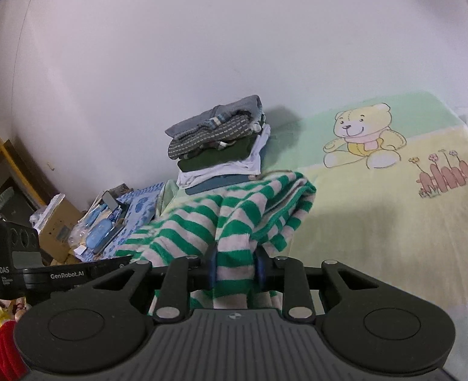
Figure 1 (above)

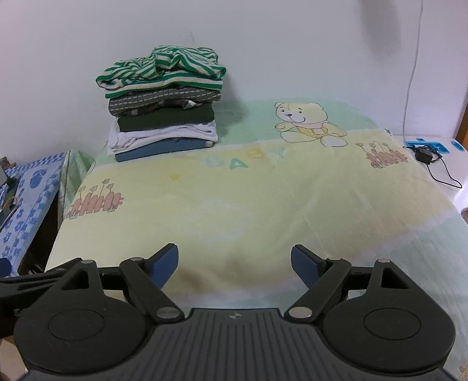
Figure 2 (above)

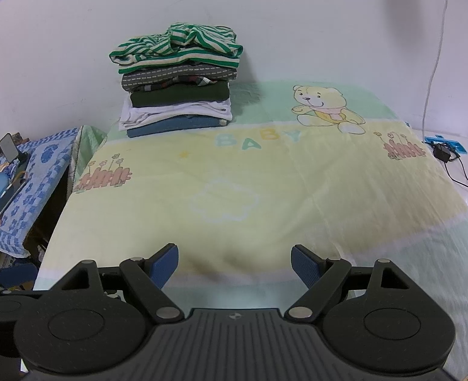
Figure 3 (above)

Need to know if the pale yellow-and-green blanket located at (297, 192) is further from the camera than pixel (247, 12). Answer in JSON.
{"result": false}
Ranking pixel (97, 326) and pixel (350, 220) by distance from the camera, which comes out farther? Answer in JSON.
{"result": "pixel (350, 220)"}
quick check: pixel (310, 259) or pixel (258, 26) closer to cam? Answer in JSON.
{"result": "pixel (310, 259)"}
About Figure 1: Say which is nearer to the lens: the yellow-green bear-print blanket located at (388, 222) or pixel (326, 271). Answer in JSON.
{"result": "pixel (326, 271)"}
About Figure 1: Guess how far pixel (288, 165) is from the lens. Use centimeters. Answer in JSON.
{"result_cm": 47.4}
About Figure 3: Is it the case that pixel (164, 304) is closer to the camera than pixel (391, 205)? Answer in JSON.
{"result": true}
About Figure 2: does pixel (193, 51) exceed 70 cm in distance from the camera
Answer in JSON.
{"result": false}
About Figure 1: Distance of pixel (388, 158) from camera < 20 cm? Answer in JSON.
{"result": false}
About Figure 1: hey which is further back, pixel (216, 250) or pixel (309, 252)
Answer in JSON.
{"result": "pixel (309, 252)"}
